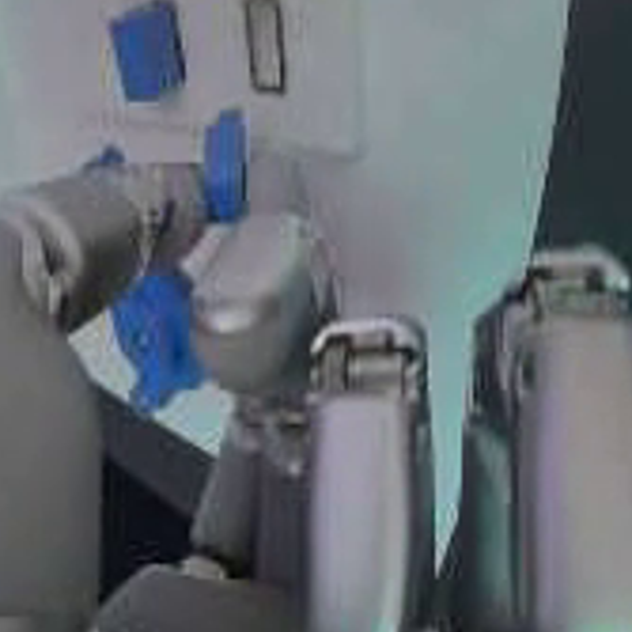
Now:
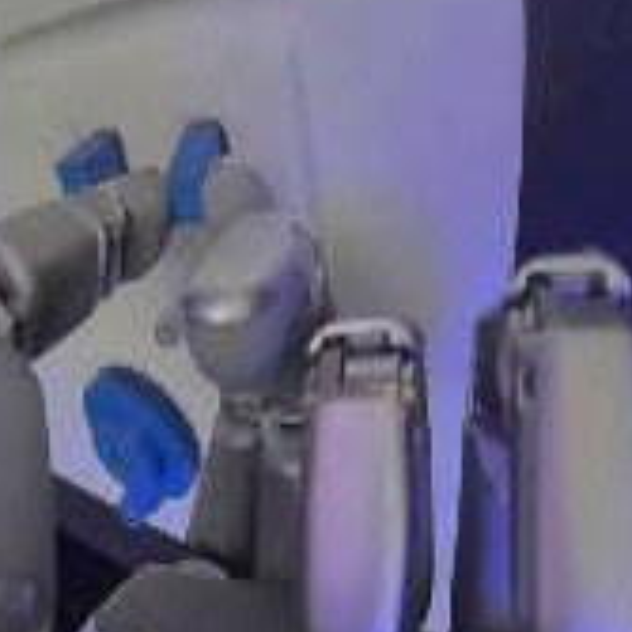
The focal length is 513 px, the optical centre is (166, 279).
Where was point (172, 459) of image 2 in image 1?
[191, 348]
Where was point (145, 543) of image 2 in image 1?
[152, 446]
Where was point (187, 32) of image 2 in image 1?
out of view
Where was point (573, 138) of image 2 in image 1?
[617, 65]
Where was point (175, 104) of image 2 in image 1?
out of view
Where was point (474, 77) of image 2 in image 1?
out of view
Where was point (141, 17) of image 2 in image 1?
out of view
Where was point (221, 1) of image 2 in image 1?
out of view
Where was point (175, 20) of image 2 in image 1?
out of view
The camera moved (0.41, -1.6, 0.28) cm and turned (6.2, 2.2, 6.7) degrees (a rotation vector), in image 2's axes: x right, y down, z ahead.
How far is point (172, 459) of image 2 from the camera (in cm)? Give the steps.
Match in image 1: (191, 348)
Lens distortion: too large to triangulate
Depth ~ 22.4 cm
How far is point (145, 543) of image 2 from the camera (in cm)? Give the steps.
Match in image 1: (152, 446)
Lens distortion: too large to triangulate
Depth ~ 37.6 cm
